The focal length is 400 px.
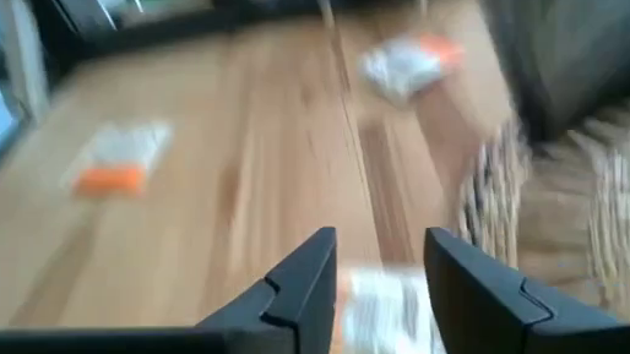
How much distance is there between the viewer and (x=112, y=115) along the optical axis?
1.292ft

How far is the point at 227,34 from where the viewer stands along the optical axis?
0.482 metres

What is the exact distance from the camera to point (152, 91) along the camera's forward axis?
414 millimetres

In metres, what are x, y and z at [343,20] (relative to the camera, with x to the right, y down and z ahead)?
(0.033, -0.174, 0.441)

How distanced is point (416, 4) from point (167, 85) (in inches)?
10.98

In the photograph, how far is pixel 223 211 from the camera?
26.5cm

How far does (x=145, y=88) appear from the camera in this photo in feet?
1.385

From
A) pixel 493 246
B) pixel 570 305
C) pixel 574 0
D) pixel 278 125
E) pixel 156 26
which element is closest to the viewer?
pixel 570 305

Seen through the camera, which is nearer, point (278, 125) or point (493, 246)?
point (493, 246)

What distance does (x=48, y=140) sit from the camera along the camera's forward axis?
38.7cm

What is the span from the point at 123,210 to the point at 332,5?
1.030ft

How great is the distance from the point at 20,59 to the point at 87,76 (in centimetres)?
6.2

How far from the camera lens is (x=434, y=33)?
0.376m

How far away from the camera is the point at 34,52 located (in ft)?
1.442

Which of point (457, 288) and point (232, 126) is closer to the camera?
point (457, 288)

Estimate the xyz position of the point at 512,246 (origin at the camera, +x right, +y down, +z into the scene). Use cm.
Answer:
(9.9, 3.5, 19.1)

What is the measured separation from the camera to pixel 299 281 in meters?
0.074

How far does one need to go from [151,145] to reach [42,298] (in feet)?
0.444

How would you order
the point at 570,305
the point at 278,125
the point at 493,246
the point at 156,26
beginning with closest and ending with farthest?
1. the point at 570,305
2. the point at 493,246
3. the point at 278,125
4. the point at 156,26

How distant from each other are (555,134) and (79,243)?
0.315m

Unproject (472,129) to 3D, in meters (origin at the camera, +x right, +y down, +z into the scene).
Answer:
(0.108, -0.033, 0.265)

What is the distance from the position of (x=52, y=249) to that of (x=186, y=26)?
31.2 centimetres

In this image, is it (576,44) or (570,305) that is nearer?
(570,305)
